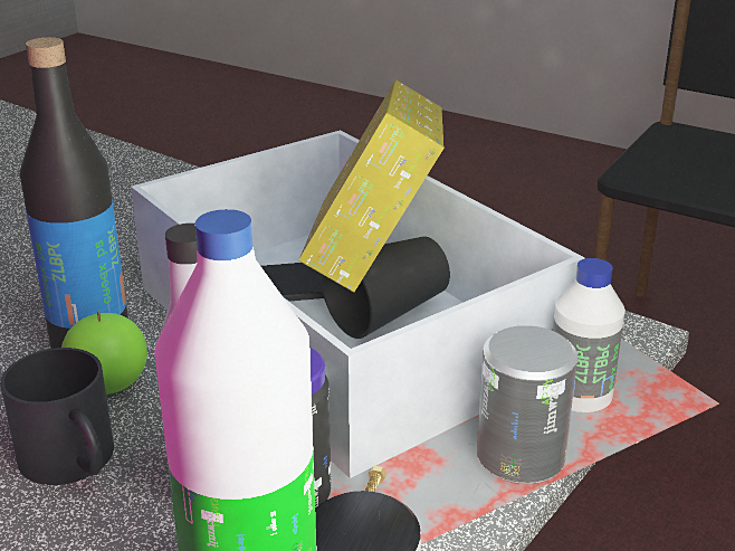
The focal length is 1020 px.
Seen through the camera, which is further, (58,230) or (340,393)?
(58,230)

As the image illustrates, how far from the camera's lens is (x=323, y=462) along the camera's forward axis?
78.1cm

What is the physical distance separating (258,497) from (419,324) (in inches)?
10.26

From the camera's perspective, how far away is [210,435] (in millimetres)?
567

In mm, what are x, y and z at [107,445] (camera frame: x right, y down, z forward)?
(-214, 140, 850)

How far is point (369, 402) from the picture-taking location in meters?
0.81

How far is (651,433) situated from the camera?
0.88 m

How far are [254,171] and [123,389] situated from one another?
301 mm

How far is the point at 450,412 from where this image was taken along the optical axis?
88.1 centimetres

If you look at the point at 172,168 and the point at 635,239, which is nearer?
the point at 172,168

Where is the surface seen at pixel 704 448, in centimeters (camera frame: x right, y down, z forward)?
(67.6, 34.8, 203.7)

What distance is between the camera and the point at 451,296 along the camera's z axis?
1078mm

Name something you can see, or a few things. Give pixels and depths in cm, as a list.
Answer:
- bottle (238, 421): 56.2 cm
- box (375, 186): 86.7 cm

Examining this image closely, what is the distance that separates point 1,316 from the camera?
1.05m

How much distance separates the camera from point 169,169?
4.509 ft

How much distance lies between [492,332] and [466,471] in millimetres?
119

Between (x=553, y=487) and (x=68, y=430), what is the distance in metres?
0.39

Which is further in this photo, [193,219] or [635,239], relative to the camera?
[635,239]
